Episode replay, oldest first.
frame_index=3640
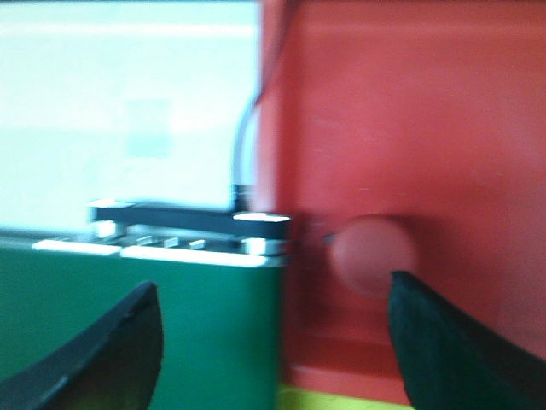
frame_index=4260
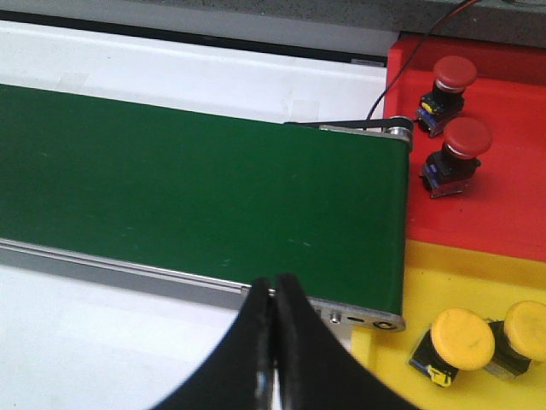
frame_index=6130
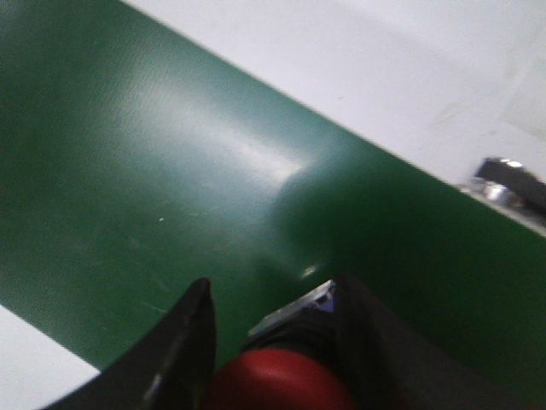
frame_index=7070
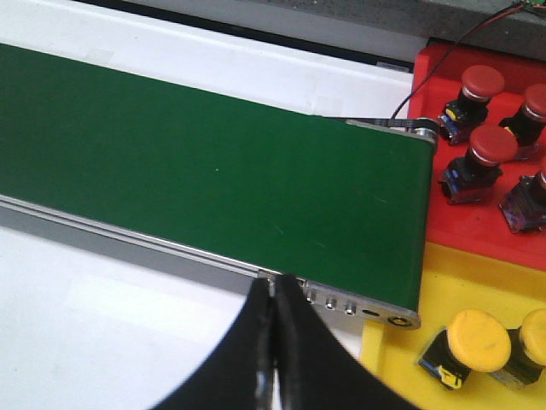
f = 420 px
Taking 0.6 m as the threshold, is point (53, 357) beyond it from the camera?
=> No.
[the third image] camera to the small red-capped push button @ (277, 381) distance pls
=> That's 0.091 m.
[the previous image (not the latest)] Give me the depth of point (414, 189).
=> Maybe 0.174 m.
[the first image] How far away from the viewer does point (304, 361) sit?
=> It's roughly 0.238 m from the lens.
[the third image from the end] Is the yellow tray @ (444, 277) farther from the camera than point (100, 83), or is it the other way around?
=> Point (100, 83) lies farther out.
